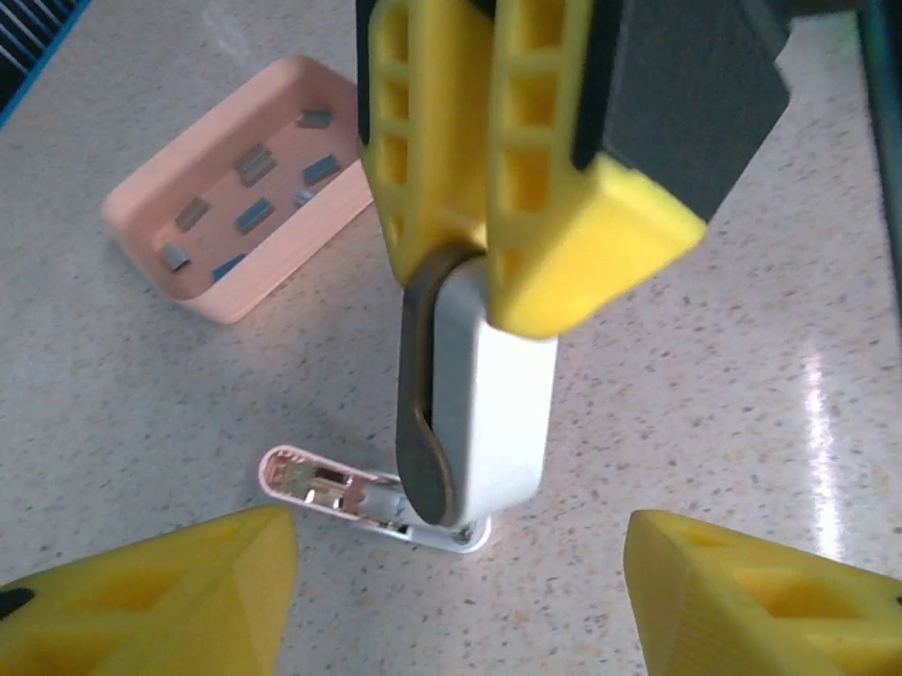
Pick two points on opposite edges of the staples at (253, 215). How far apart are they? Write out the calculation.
True size ≈ 2.9 cm
Opposite edges: (237, 229), (270, 202)
Size in pixels = √((270 - 237)² + (229 - 202)²) = 43 px
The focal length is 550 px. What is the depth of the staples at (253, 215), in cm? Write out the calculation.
Depth = focal length · true size / size in pixels = 550 · 2.9 / 43 = 37.1 cm
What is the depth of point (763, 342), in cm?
27.4
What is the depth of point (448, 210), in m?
0.115
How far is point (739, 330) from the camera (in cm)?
28.0
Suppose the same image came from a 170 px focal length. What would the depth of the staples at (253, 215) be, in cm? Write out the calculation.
Depth = focal length · true size / size in pixels = 170 · 2.9 / 43 = 11.5 cm
